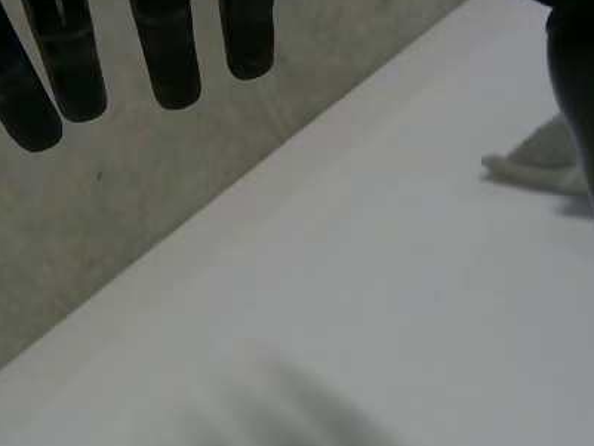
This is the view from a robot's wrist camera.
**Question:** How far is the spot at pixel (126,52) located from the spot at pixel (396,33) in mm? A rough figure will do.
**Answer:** Approximately 352 mm.

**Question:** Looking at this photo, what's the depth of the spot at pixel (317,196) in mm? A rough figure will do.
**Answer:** 525 mm or so.

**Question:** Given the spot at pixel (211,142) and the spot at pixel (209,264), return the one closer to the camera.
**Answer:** The spot at pixel (209,264) is closest.

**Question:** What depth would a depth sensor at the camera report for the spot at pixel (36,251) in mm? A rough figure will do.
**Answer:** It's about 601 mm away.

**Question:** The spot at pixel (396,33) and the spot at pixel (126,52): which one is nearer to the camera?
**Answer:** The nearer one is the spot at pixel (126,52).

